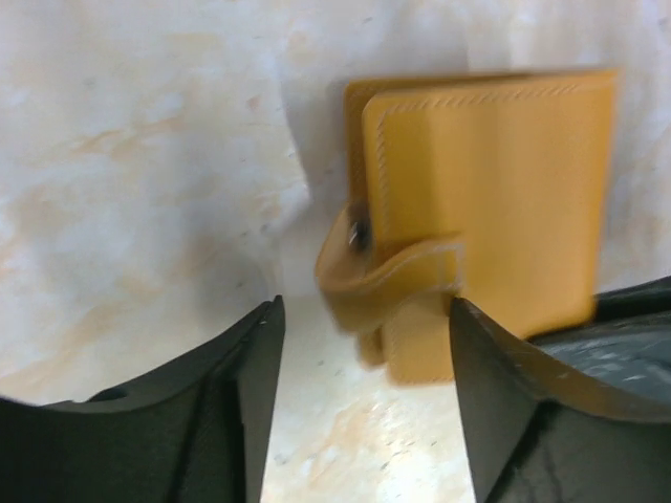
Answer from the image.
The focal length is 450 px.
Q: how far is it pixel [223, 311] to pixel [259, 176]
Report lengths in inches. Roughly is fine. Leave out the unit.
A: 2
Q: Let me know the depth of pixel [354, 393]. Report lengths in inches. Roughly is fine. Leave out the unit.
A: 7
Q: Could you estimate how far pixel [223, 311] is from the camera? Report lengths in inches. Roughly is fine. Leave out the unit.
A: 6
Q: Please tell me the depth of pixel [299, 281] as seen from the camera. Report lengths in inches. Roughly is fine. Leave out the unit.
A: 6
